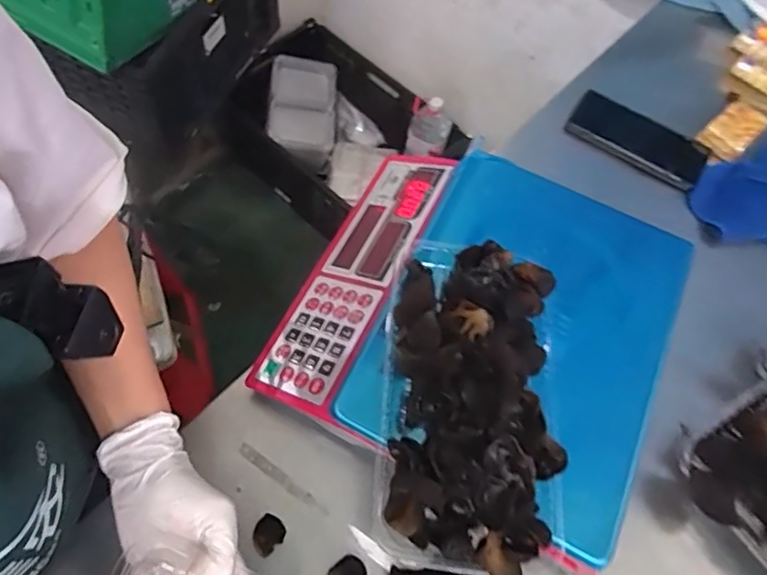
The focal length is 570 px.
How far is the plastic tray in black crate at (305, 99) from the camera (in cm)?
155.4
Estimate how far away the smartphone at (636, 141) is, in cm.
70.9
